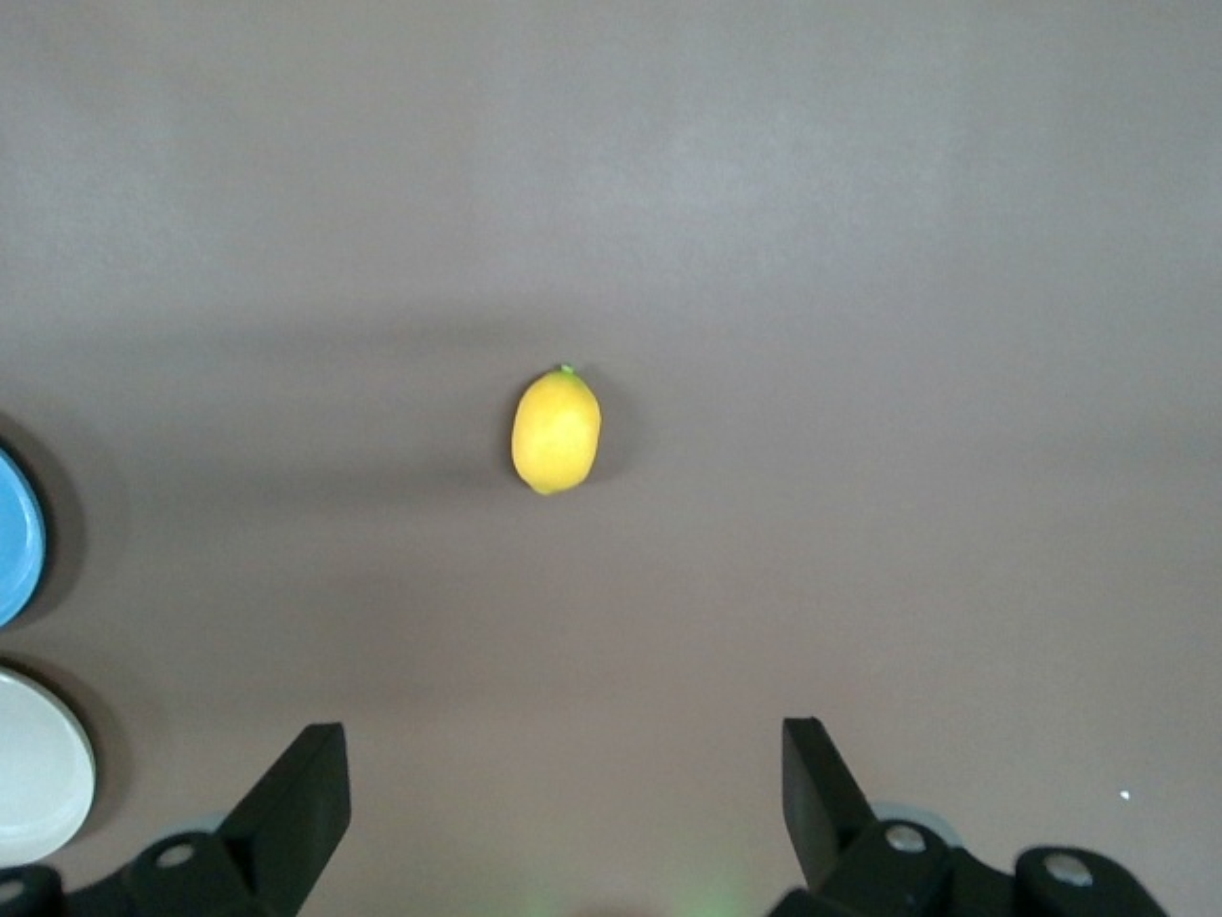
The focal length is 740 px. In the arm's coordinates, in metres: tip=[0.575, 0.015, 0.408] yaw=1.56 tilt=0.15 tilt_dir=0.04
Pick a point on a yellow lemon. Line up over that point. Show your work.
Yellow lemon: at (558, 421)
Where the gripper would land: (590, 412)
Error right in the picture ~ -0.021 m
Error up in the picture ~ -0.004 m
Picture right, in the arm's axes = (cos(yaw), sin(yaw)) = (cos(1.56), sin(1.56)) = (0.011, 1.000)
Picture up, in the arm's axes = (-sin(yaw), cos(yaw)) = (-1.000, 0.011)
Move = error right * picture right + error up * picture up = -0.021 * (0.011, 1.000) + (-0.004) * (-1.000, 0.011) = (0.004, -0.021) m
New position = tip + move = (0.575, 0.015) + (0.004, -0.021) = (0.579, -0.006) m
Distance to move = sqrt(0.004**2 + (-0.021)**2) = 0.021 m
Already lined up (within 0.02 m)? 0.021 >= 0.02, so no
